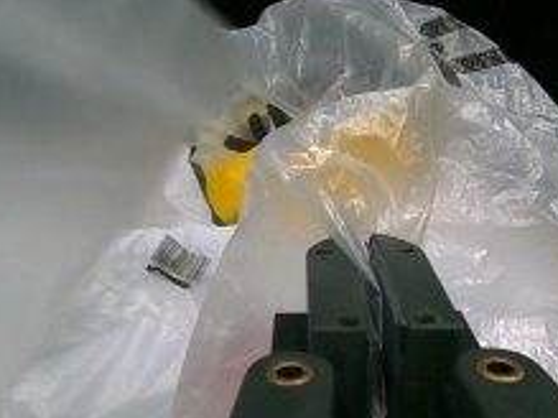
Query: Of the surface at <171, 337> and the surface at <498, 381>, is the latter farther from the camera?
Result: No.
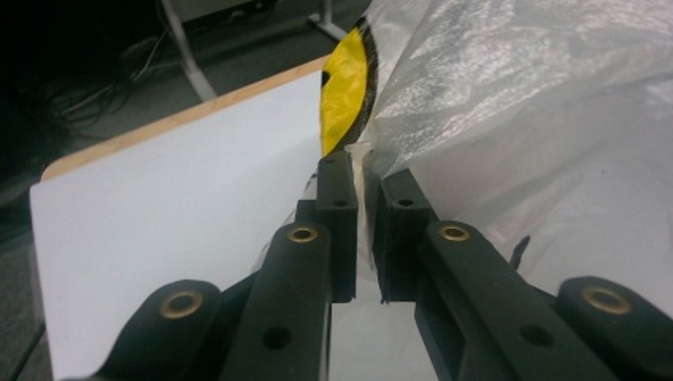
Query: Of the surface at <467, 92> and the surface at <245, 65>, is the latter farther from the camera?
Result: Yes.
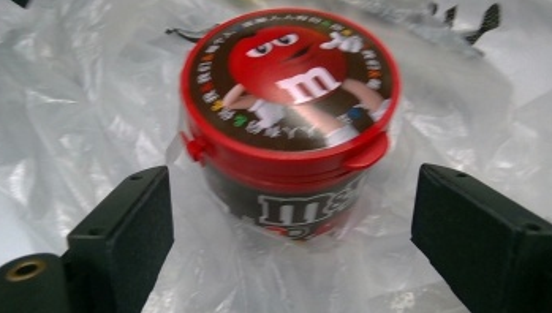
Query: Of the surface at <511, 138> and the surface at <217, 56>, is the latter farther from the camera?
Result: No.
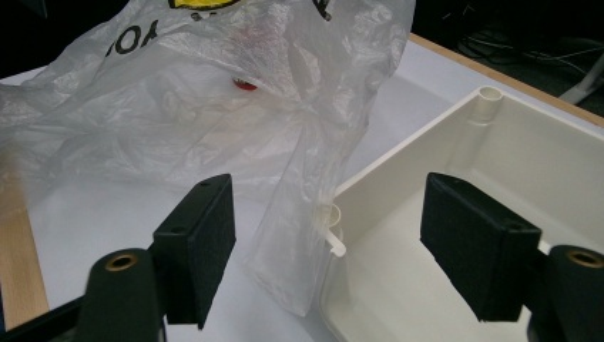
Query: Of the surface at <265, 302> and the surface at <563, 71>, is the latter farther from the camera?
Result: Yes.
